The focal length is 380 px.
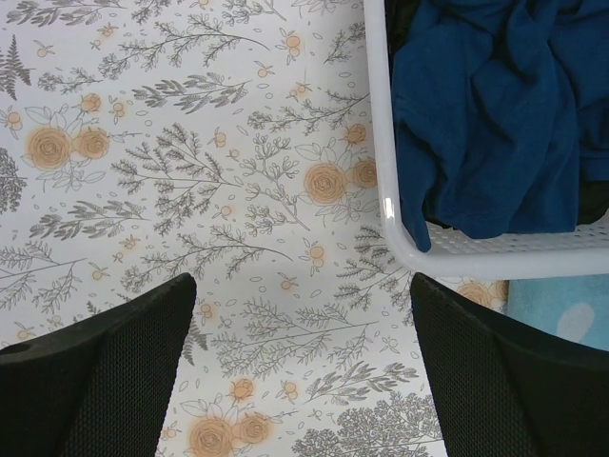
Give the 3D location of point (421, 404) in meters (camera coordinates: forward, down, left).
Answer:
(0.356, 0.164, -0.112)

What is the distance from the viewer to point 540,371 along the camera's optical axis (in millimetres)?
66

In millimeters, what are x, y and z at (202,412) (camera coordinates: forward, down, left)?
(350, 169, 97)

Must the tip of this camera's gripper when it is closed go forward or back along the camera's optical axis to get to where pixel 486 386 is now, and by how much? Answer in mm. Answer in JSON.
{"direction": "back", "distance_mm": 63}

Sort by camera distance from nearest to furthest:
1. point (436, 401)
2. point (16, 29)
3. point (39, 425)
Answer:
point (39, 425) → point (436, 401) → point (16, 29)

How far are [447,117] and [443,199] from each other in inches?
2.28

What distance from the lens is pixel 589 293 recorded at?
0.332 m

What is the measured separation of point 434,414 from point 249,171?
0.292m

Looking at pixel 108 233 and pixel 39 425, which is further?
pixel 108 233

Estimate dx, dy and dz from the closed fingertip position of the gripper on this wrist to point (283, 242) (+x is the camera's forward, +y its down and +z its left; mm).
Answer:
(204, -10, 19)

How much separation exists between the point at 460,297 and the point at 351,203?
245 mm

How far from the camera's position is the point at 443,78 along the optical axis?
258 millimetres

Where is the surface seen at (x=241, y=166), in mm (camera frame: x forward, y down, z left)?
(352, -63, 60)

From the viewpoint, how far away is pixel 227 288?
351mm

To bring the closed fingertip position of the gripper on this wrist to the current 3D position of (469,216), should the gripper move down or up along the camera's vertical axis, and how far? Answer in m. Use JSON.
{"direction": "up", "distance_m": 0.031}

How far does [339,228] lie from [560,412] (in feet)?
0.971

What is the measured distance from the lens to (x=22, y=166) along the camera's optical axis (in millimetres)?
346

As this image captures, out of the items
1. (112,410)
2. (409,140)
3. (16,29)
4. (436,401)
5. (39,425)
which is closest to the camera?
(39,425)

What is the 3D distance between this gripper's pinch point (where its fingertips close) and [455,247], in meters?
0.174

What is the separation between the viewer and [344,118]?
14.00 inches

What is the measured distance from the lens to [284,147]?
0.354 m

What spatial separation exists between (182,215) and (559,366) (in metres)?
0.331

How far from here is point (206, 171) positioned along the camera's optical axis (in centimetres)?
35.1

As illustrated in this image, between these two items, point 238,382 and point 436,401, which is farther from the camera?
point 238,382

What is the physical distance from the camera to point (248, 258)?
35.2 cm

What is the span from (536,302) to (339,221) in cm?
18.9
